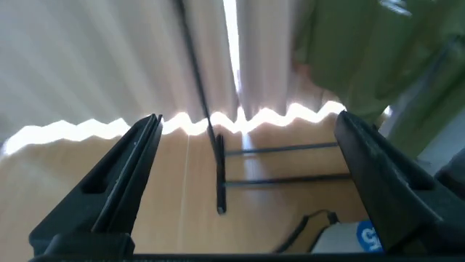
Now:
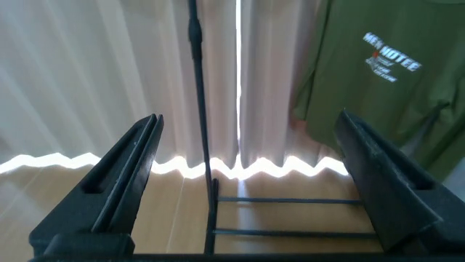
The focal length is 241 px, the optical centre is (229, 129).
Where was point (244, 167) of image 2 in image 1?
[247, 119]
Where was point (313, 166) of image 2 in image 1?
[316, 112]
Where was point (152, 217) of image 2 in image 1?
[163, 177]
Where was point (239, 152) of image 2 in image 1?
[240, 105]
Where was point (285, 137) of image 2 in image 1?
[287, 84]
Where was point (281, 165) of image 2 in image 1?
[284, 114]
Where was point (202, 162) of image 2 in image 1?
[204, 118]
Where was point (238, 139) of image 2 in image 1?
[238, 93]
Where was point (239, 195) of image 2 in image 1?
[244, 147]
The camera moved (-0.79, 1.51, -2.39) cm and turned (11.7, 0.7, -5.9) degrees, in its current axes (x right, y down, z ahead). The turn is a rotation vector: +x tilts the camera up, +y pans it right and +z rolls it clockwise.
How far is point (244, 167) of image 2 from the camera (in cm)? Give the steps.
In image 1: (247, 119)
Lens distortion: small
Corrected for the turn = (247, 119) rotated by (-11.7, -0.7, 5.9) degrees = (243, 170)
Parallax in y = 170 - 167 = 3 px, too small to triangulate
Depth by eye: about 125.1 cm
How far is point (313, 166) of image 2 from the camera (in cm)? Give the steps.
In image 1: (316, 112)
Lens distortion: small
Corrected for the turn = (316, 112) rotated by (-11.7, -0.7, 5.9) degrees = (312, 170)
Parallax in y = 170 - 166 = 4 px, too small to triangulate
Depth by eye: about 124.0 cm
